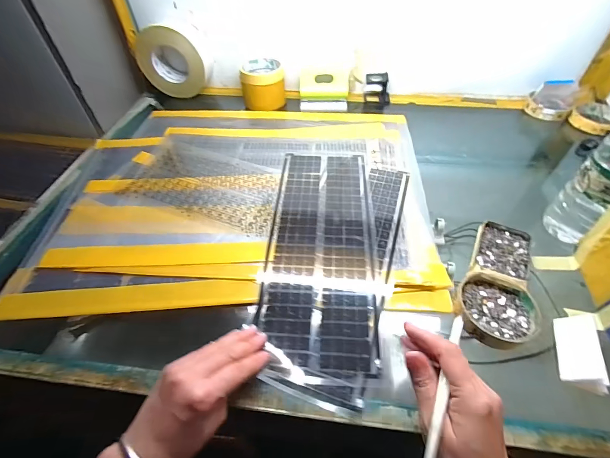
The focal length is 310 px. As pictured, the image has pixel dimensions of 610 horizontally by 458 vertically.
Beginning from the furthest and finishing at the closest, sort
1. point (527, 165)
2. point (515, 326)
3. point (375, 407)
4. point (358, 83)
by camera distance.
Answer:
point (527, 165) > point (358, 83) > point (515, 326) > point (375, 407)

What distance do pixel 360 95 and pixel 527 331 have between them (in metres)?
0.565

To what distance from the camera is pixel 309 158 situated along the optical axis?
0.549m

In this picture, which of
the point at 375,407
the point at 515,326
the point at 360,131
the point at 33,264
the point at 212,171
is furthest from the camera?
the point at 360,131

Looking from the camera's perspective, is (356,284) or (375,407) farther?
(356,284)

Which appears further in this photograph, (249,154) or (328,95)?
(328,95)

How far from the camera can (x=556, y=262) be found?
402 millimetres

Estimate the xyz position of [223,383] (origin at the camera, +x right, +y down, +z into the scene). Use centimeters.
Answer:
(-6.9, 13.0, 26.6)

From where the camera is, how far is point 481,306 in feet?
1.167

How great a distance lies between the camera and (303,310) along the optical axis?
36.1 centimetres

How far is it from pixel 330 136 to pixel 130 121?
1.377 feet

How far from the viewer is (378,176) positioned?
1.689ft

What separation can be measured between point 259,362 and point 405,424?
0.148 m

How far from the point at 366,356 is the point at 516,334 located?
16.0 centimetres

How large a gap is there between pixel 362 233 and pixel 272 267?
0.430 feet

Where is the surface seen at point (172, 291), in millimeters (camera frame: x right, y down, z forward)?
(-170, 81, 405)

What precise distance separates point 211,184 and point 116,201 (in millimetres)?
142

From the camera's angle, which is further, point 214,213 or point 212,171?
point 212,171

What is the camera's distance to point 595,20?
0.590m

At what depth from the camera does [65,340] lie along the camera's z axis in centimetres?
54.0

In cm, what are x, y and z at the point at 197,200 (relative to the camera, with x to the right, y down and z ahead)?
(-16.4, -4.3, 48.2)

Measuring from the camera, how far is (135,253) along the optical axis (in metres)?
0.383

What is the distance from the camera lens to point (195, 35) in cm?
66.2
